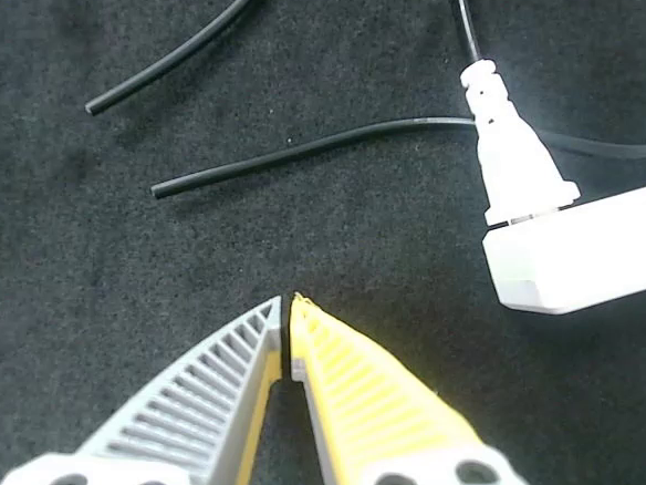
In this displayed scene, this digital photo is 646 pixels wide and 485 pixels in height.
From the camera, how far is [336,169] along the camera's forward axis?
13.8 cm

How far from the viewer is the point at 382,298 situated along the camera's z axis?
0.447ft

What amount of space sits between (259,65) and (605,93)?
0.316ft

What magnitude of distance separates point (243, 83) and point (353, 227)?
0.050 metres

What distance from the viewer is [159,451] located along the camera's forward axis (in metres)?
0.080

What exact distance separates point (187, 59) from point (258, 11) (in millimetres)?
24

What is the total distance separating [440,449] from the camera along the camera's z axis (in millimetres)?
82

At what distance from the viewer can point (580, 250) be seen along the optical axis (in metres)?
0.110

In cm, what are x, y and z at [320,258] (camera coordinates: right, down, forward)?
(-0.1, 0.4, 13.7)

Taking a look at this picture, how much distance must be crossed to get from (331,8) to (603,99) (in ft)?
0.261

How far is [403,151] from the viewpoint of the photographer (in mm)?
139

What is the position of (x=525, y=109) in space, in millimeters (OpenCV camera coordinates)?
(56, -37, 140)

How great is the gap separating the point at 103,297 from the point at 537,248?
11.0 cm

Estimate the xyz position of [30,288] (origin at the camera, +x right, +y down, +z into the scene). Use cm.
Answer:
(-7.9, 1.2, 13.5)

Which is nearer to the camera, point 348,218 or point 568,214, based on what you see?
point 568,214

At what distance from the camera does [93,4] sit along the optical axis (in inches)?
5.54

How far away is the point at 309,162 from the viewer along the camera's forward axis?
0.139 meters

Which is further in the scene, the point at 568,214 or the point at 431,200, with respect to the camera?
the point at 431,200

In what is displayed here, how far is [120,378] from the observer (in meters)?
0.134

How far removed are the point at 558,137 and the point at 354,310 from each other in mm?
72
